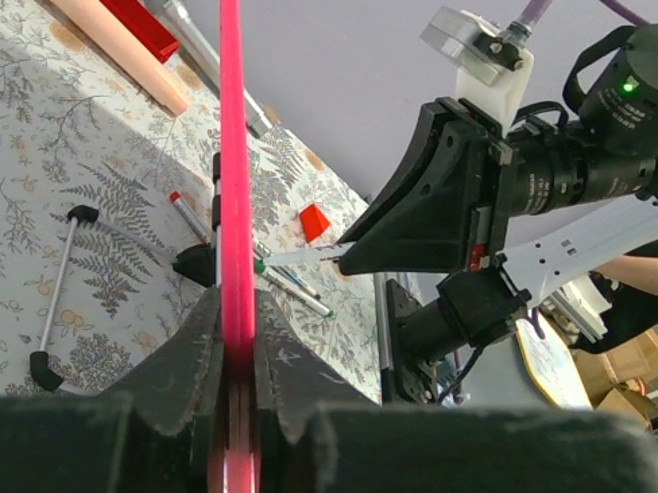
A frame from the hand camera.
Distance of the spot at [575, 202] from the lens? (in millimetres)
The spot at [575, 202] sits about 405 millimetres away.

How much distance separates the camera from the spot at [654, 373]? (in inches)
The spot at [654, 373] sits about 130.7 inches away.

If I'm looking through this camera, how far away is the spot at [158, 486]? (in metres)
It's roughly 0.047 metres from the lens.

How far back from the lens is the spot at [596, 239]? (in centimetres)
It's about 62.9 centimetres away.

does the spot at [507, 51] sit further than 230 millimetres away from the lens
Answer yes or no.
yes

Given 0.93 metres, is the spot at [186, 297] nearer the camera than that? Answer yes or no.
yes

